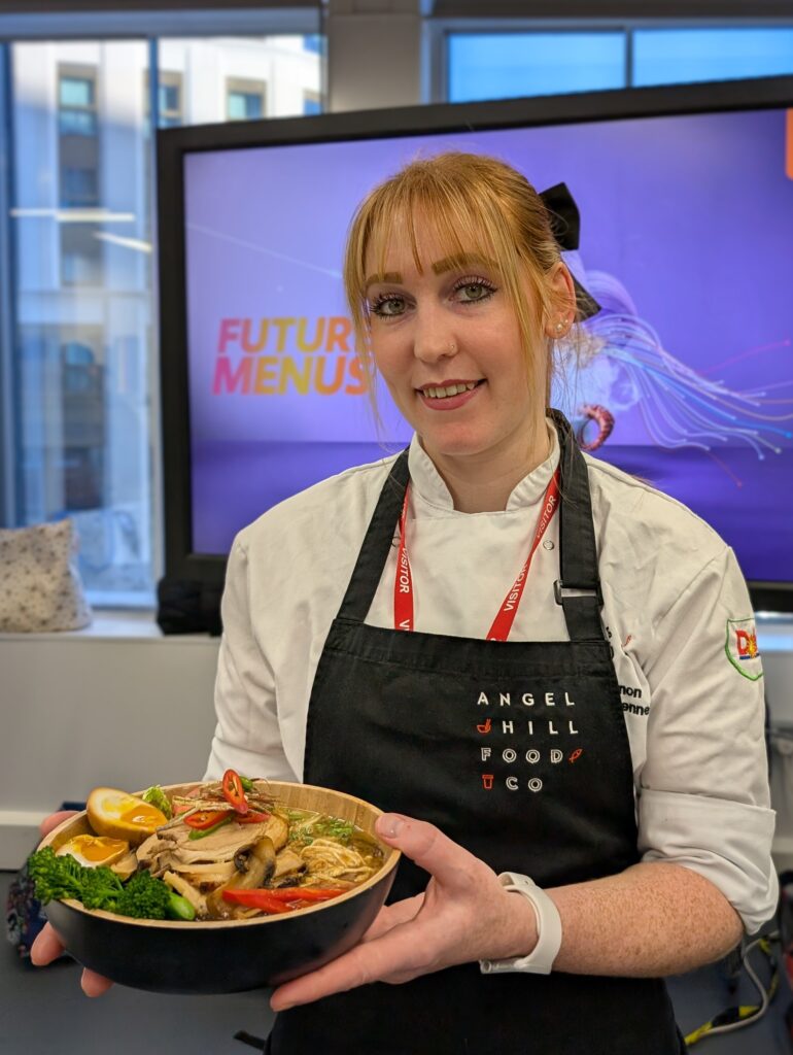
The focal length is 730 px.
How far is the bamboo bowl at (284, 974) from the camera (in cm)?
44.9
